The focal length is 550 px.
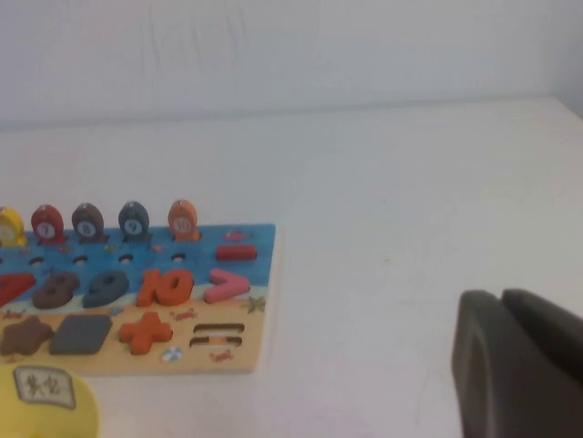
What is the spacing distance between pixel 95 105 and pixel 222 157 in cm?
18.3

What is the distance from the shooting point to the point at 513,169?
0.50m

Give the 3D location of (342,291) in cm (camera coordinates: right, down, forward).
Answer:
(4.1, 4.6, 38.1)

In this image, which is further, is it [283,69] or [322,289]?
[283,69]

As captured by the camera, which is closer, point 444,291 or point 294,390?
point 294,390

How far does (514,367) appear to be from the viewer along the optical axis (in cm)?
8.2

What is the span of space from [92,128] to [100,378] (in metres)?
0.42

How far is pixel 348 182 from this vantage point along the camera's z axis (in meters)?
0.51

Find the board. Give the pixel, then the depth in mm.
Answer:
[260, 300], 360 mm

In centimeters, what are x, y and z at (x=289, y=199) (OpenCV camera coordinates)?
(0.5, -2.3, 49.1)

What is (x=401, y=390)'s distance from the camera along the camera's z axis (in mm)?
310

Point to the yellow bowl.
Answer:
(63,411)

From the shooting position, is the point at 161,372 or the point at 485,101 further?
the point at 485,101

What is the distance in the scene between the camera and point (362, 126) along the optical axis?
61.7 centimetres

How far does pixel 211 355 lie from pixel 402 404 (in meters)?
0.11

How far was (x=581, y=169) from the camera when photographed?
0.49 m

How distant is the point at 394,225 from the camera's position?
441 mm

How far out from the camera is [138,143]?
24.31 inches

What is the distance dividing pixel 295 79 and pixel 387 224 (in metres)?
0.26
